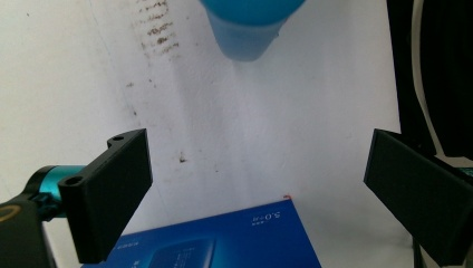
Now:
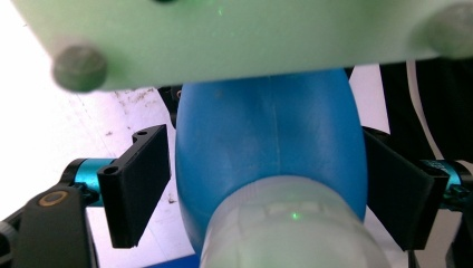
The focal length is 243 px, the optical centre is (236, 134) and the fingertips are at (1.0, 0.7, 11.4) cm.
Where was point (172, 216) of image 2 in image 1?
[181, 176]
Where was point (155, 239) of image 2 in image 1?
[161, 200]
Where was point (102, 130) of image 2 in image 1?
[123, 80]
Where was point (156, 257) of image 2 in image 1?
[159, 220]
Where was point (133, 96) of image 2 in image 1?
[158, 49]
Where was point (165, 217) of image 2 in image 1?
[174, 176]
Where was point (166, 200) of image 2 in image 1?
[177, 158]
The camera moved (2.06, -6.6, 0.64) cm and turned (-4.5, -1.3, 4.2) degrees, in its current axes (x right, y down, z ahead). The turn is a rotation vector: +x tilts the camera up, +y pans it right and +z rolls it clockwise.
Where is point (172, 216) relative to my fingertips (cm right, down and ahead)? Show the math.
Same point in image 1: (181, 176)
Lens distortion: small
Corrected for the turn = (181, 176) rotated by (4.5, 1.3, -4.2) degrees = (190, 160)
Parallax in y = 160 - 216 = -56 px
Pixels from centre = 160 - 134 = 26 px
Depth = (focal length × move down - pixels from centre × move ahead) / parallax = (243 × (-6.6) - 26 × 0.64) / (-56) = (-1603.8 - 16.64) / (-56) = -1620.44 / (-56) = 28.9 cm
Right of the camera = (x - centre x) × depth / focal length = (172 - 236) × 28.9 / 243 = -7.6 cm
Down from the camera = (y - centre y) × depth / focal length = (216 - 134) × 28.9 / 243 = 9.8 cm
From the fingertips = (right, down, depth) - fingertips = (-7.6, 9.8, 28.9) - (1.0, 0.7, 11.4) = (-8.6, 9.1, 17.5) cm
Between the fingers? no
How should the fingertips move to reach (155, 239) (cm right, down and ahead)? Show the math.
Same point in image 1: (161, 200)
Lens distortion: small
Corrected for the turn = (161, 200) rotated by (4.5, 1.3, -4.2) degrees = (173, 184)
Parallax in y = 184 - 239 = -55 px
Pixels from centre = 184 - 134 = 50 px
Depth = (focal length × move down - pixels from centre × move ahead) / parallax = (243 × (-6.6) - 50 × 0.64) / (-55) = (-1603.8 - 32) / (-55) = -1635.8 / (-55) = 29.7 cm
Right of the camera ≈ -10.0 cm
Down from the camera ≈ 12.9 cm
From the fingertips = (right, down, depth) - fingertips = (-10.0, 12.9, 29.7) - (1.0, 0.7, 11.4) = (-11.0, 12.2, 18.3) cm
Between the fingers? no
